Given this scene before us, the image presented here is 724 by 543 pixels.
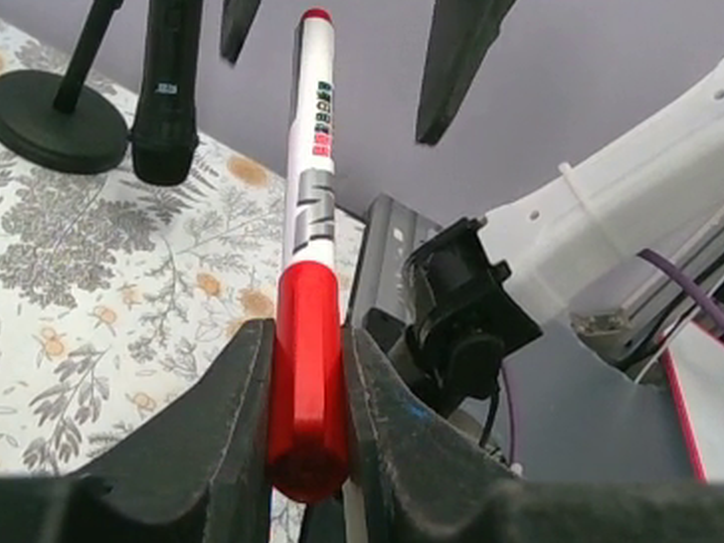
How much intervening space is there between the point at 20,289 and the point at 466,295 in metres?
0.272

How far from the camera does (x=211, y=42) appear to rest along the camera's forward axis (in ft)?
2.378

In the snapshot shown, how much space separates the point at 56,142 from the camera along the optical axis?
56.6 centimetres

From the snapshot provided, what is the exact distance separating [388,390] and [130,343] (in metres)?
0.406

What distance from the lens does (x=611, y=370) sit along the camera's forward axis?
799 mm

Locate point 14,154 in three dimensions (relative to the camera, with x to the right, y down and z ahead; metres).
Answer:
(-0.255, -0.086, 0.555)

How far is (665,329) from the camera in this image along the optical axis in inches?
31.75

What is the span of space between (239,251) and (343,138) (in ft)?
0.683

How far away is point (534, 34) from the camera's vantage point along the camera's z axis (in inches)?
27.32

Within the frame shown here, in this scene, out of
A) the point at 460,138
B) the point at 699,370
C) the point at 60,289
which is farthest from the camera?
the point at 699,370

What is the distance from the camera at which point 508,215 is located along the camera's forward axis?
48.3cm

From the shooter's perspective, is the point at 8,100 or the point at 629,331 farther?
the point at 629,331

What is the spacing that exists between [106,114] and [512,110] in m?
0.368

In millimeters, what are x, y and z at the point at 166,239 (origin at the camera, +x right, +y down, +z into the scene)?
(-147, -24, 578)

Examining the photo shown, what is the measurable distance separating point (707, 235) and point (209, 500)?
0.761m

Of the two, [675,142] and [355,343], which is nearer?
[355,343]

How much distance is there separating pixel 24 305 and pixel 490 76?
458 millimetres

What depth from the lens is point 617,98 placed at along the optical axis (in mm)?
718

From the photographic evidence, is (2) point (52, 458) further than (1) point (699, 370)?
No

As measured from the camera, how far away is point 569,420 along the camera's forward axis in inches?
27.19

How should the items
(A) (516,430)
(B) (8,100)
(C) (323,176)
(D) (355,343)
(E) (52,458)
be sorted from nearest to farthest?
(D) (355,343) → (C) (323,176) → (E) (52,458) → (B) (8,100) → (A) (516,430)

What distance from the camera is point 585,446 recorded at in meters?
0.675

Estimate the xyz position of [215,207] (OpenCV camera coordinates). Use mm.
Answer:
(-122, -53, 641)
